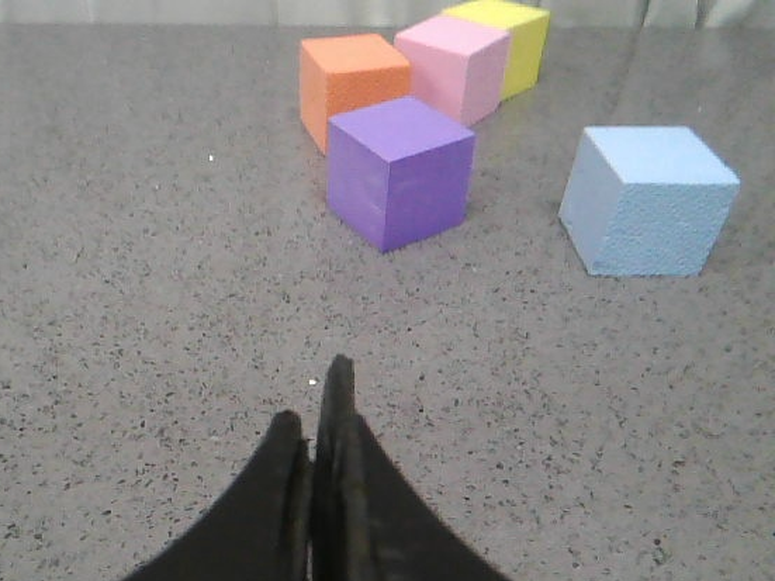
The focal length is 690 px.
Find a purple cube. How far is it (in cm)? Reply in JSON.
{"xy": [401, 173], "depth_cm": 36.0}
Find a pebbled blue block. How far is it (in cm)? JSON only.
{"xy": [649, 201], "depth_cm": 34.4}
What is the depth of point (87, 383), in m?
0.310
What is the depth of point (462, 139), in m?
0.370
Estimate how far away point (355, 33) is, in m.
0.668
